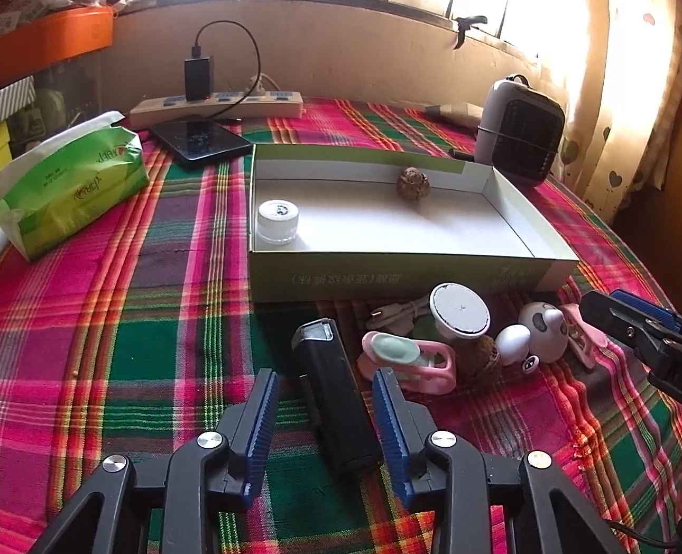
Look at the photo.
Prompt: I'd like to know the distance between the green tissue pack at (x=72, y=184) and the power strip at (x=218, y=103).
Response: Roughly 0.265 m.

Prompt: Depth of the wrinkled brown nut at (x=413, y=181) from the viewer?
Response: Roughly 0.267 m.

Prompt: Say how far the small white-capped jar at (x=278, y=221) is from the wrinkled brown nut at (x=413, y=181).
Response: Roughly 0.131 m.

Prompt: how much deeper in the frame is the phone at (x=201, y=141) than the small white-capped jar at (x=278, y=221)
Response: Roughly 0.110 m.

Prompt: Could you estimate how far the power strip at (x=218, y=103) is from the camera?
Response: Roughly 0.384 m.

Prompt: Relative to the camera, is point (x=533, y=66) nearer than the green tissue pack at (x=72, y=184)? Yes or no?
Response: No.

